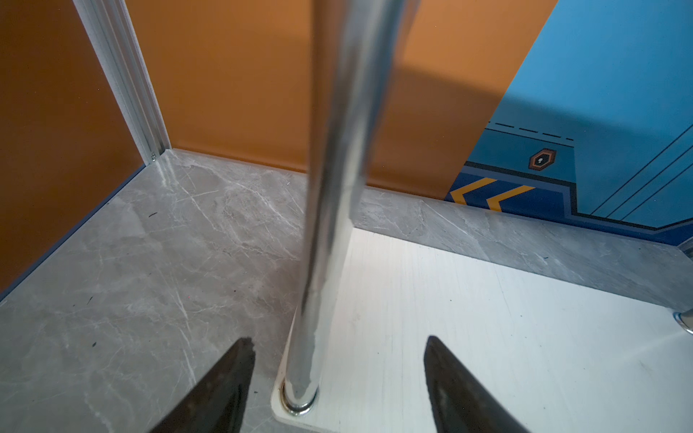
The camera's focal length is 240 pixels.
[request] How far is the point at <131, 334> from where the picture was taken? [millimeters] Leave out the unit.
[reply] 259
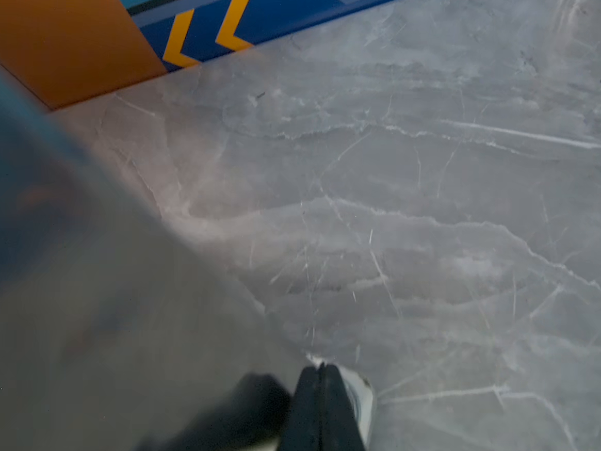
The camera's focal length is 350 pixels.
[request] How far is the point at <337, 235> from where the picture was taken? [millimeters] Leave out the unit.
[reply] 294
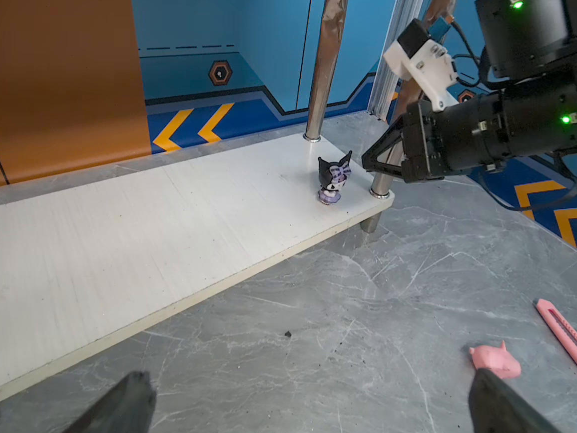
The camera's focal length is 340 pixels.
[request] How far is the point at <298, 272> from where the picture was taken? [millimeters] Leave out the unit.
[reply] 444
